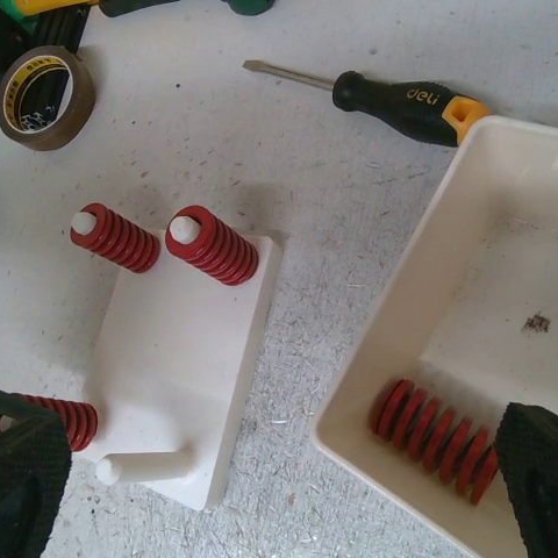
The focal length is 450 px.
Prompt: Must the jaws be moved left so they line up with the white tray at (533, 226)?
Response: no

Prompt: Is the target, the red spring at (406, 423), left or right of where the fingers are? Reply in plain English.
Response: Hmm, right.

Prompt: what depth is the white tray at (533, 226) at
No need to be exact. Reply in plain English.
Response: Roughly 22 centimetres from the viewpoint.

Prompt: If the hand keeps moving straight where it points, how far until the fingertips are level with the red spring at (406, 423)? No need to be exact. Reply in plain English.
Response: Still 8 centimetres.

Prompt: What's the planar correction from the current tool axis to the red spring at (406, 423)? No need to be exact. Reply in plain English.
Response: Go 6 centimetres right and 7 centimetres down.

